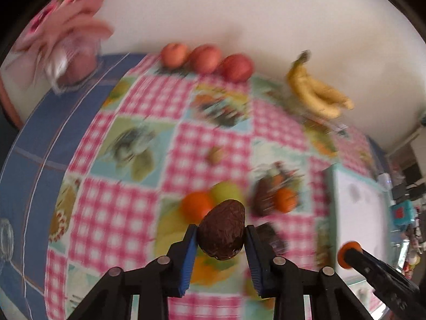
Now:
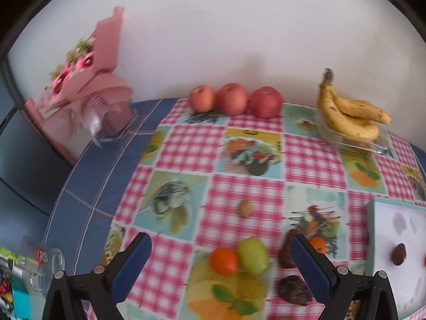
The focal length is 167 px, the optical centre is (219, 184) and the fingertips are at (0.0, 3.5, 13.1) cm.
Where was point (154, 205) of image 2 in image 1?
[115, 151]
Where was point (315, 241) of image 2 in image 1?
[281, 194]
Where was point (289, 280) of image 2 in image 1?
[266, 226]
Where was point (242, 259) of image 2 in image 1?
[217, 203]
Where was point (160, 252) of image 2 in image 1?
[122, 202]
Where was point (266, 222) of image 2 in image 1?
[234, 172]
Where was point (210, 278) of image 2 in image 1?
[181, 229]
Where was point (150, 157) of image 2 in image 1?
[113, 103]
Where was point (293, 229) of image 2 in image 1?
[262, 179]
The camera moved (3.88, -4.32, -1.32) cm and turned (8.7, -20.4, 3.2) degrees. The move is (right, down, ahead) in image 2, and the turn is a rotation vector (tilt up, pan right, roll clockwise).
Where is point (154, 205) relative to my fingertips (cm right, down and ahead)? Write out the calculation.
Same point in image 1: (115, 151)
Lens distortion: too large to triangulate
Depth by eye ≈ 27.5 cm
Right of the camera ≈ -11.2 cm
Down from the camera ≈ 3.5 cm
Offset = (right, down, depth) − fingertips = (-11.2, 3.5, 27.5) − (0.0, 3.5, 13.1) = (-11.2, 0.0, 14.4) cm
Between the fingers? no
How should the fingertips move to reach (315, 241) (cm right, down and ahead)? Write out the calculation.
Same point in image 1: (281, 194)
Lens distortion: too large to triangulate
Depth by eye ≈ 18.8 cm
Right of the camera ≈ 12.8 cm
Down from the camera ≈ 7.6 cm
Offset = (right, down, depth) − fingertips = (12.8, 7.6, 18.8) − (0.0, 3.5, 13.1) = (12.8, 4.1, 5.7) cm
Between the fingers? no
